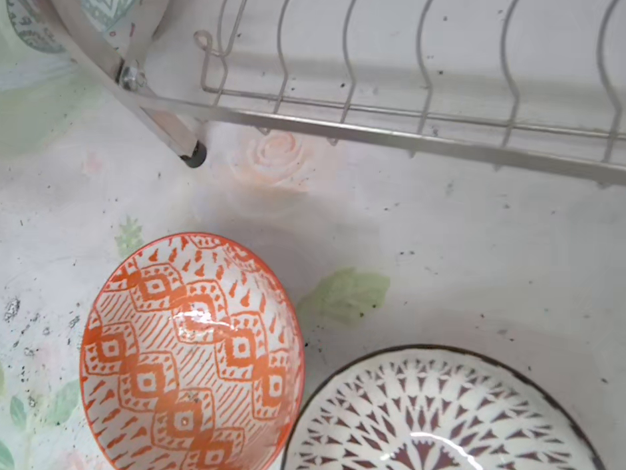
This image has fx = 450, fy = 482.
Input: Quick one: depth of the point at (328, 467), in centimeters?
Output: 19.9
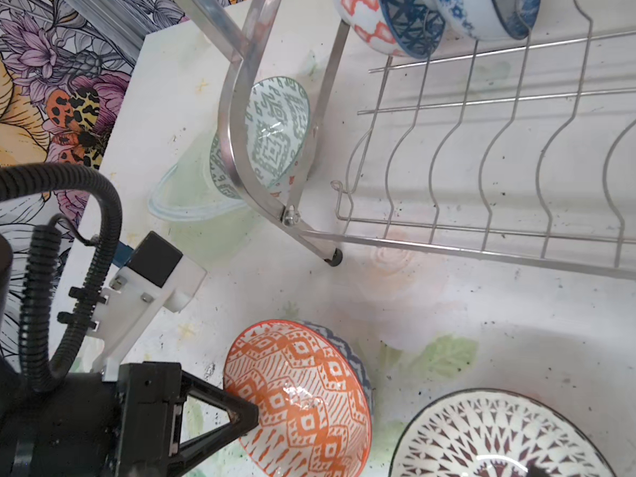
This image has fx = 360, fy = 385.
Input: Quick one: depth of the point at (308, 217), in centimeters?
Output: 36.3
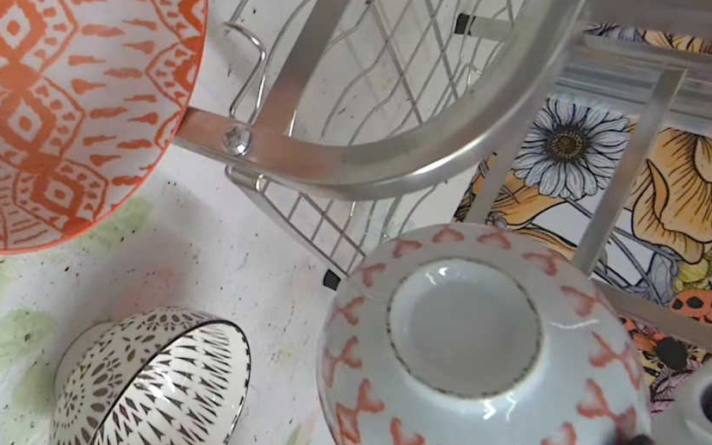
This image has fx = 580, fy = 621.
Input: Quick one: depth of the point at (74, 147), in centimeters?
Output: 18.1
